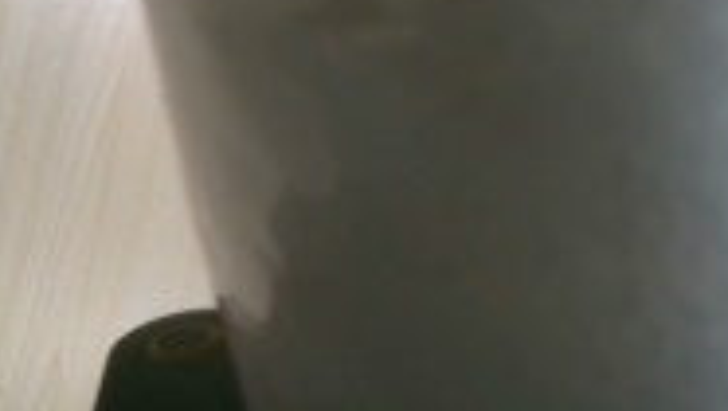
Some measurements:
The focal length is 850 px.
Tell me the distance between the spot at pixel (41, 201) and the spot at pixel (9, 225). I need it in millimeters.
14
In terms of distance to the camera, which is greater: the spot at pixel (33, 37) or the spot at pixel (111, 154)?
spot at pixel (111, 154)
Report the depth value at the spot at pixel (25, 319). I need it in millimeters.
289
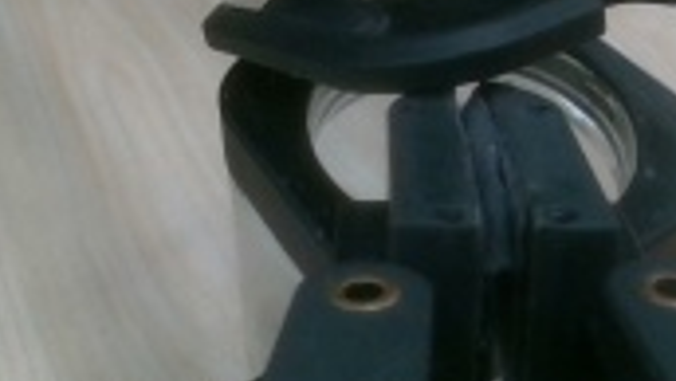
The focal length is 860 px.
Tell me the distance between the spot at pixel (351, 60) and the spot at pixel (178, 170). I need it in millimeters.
135
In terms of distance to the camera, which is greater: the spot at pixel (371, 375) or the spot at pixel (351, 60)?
spot at pixel (351, 60)
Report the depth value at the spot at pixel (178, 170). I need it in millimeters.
252
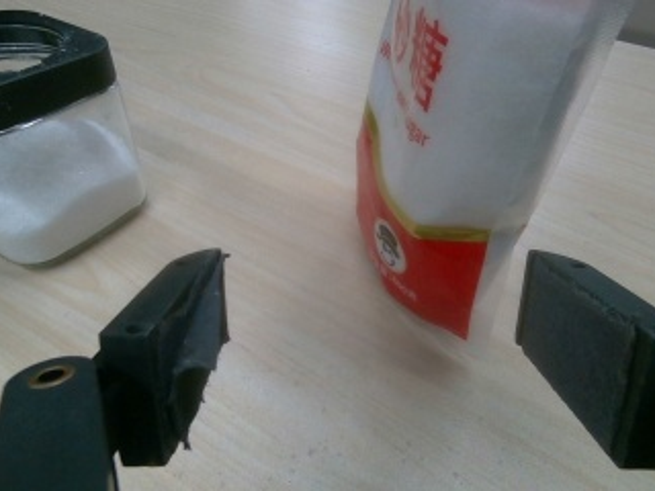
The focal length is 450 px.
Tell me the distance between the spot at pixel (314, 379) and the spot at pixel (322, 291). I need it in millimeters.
44
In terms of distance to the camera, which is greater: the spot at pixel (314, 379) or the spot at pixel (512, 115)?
spot at pixel (314, 379)
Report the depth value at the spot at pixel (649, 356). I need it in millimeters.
65
